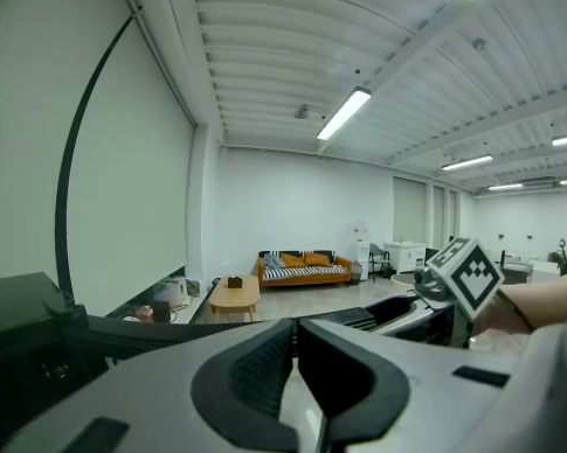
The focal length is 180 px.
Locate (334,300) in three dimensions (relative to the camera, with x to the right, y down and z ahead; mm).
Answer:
(835, 1220, 2685)

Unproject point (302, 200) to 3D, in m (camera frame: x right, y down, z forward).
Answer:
(0.399, -0.570, 3.772)

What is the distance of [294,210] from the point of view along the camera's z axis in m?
3.74

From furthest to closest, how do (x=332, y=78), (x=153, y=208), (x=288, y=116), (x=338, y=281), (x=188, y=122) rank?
(x=338, y=281) > (x=288, y=116) > (x=188, y=122) > (x=332, y=78) > (x=153, y=208)

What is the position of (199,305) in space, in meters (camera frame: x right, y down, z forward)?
(-1.152, 1.061, 2.166)

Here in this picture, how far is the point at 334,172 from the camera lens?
12.861ft

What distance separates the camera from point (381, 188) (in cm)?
416.8

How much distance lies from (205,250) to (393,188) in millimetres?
4669

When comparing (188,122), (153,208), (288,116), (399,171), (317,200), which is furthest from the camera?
(399,171)

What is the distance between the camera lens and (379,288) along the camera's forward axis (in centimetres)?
311.2

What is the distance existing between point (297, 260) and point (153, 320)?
267.6 cm

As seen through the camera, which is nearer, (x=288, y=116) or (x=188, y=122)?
(x=188, y=122)

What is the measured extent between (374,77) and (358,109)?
1.495 ft

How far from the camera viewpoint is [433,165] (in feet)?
12.71

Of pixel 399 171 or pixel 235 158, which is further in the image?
pixel 399 171

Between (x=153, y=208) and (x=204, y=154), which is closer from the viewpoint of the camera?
(x=153, y=208)

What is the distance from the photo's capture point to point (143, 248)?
1292mm

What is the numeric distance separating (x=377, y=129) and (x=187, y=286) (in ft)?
12.53

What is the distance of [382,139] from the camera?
10.226 feet

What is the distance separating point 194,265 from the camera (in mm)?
2340

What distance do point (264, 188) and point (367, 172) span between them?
2.61m

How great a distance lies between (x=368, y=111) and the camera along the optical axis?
231.1 cm

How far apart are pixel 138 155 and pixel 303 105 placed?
1.96 m
